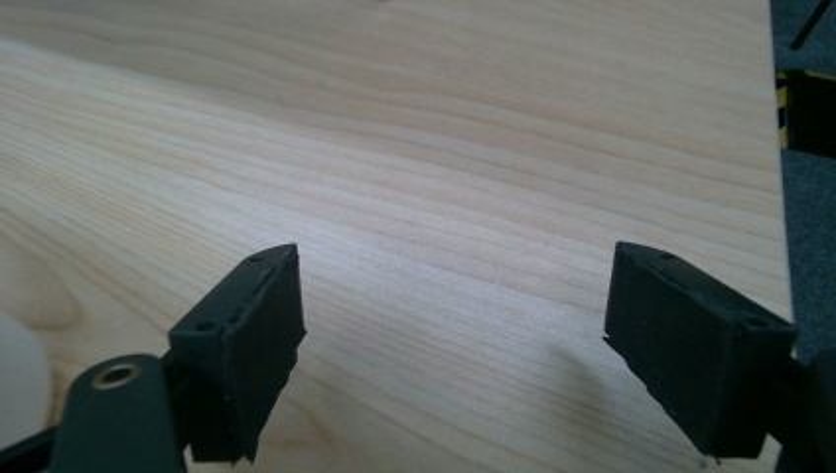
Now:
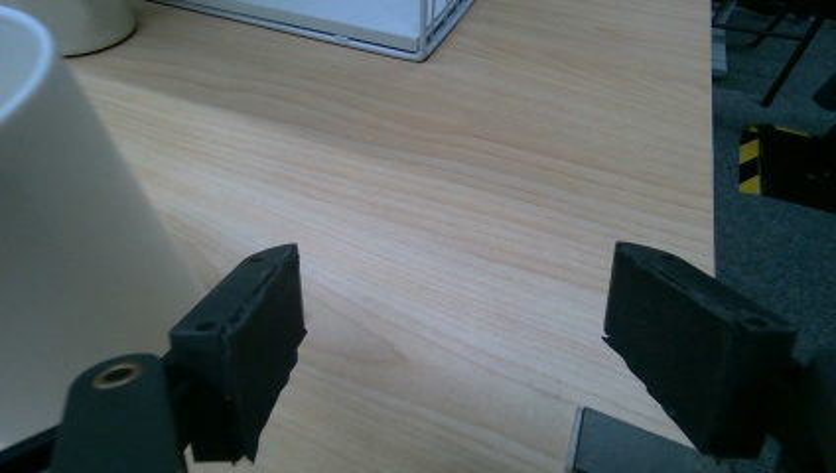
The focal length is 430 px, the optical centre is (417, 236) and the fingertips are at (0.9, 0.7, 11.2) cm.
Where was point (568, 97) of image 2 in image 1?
[578, 37]
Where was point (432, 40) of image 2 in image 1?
out of view
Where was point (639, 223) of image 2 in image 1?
[676, 212]
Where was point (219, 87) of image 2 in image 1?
[120, 40]
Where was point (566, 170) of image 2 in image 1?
[574, 138]
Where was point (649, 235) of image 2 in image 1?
[689, 229]
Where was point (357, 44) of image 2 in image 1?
out of view
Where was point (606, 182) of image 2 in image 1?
[629, 153]
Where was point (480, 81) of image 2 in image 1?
[460, 21]
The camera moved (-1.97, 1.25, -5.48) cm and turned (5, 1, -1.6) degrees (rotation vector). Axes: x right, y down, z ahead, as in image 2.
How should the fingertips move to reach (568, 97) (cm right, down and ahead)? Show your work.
In image 1: (578, 37)
Lens distortion: small
With the camera's turn undone = (578, 37) rotated by (-5, -1, 1.6) degrees = (569, 86)
Parallax in y = 86 - 97 = -11 px
Pixels from centre = 86 - 236 = -150 px
Depth = (focal length * move down - pixels from centre * move ahead) / parallax = (430 * 1.25 - (-150) * (-5.48)) / (-11) = (537.5 - 822) / (-11) = -284.5 / (-11) = 25.9 cm
Right of the camera = (x - centre x) * depth / focal length = (568 - 417) * 25.9 / 430 = 9.1 cm
Down from the camera = (y - centre y) * depth / focal length = (97 - 236) * 25.9 / 430 = -8.4 cm
From the fingertips = (right, down, depth) - fingertips = (9.1, -8.4, 25.9) - (0.9, 0.7, 11.2) = (8.2, -9.1, 14.7) cm
Between the fingers? no
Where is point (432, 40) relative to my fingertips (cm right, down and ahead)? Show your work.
In image 1: out of view, so can't triangulate
Estimated depth ~ 28.1 cm
Right of the camera = (x - centre x) * depth / focal length = (432 - 417) * 28.1 / 430 = 1.0 cm
Down from the camera = (y - centre y) * depth / focal length = (40 - 236) * 28.1 / 430 = -12.8 cm
From the fingertips = (right, down, depth) - fingertips = (1.0, -12.8, 28.1) - (0.9, 0.7, 11.2) = (0.1, -13.5, 16.9) cm
Between the fingers? no
